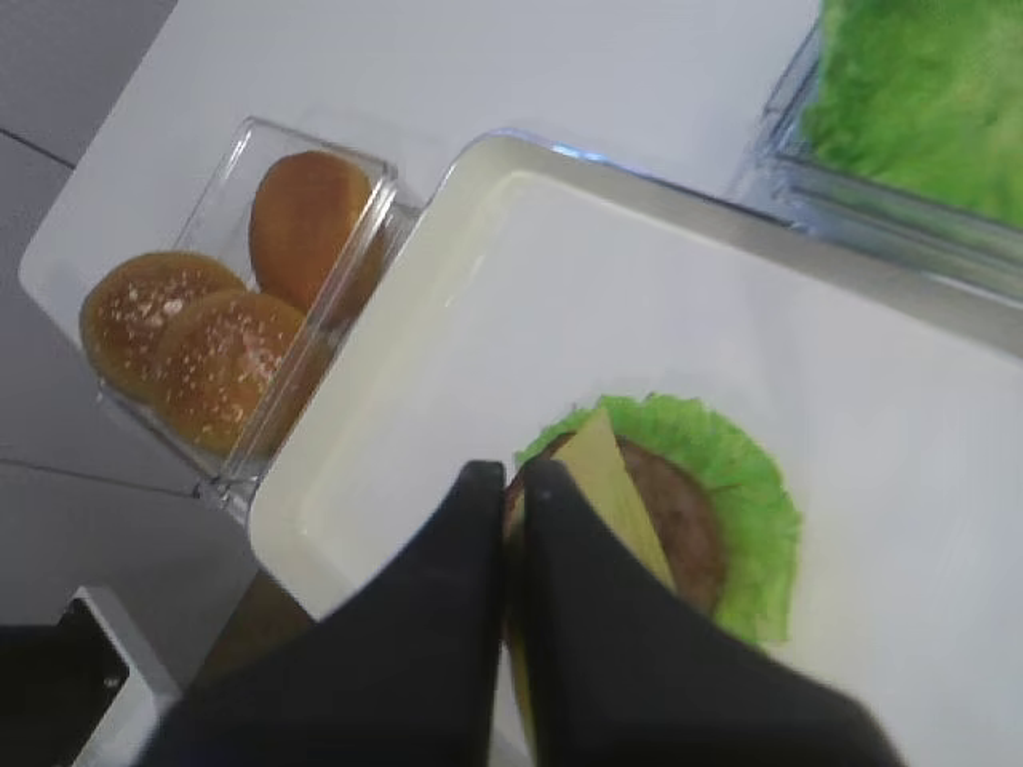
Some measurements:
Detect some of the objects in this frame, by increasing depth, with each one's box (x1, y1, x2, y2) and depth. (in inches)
- brown burger patty: [507, 433, 727, 614], 10.6 in
- clear plastic container: [754, 26, 1023, 300], 10.6 in
- green lettuce leaf: [516, 395, 801, 644], 10.8 in
- white tray: [249, 136, 1023, 767], 15.2 in
- brown burger bun: [153, 291, 304, 455], 15.8 in
- brown burger bun: [249, 150, 385, 321], 16.7 in
- brown burger bun: [80, 251, 243, 401], 17.0 in
- clear plastic container: [101, 118, 420, 521], 20.3 in

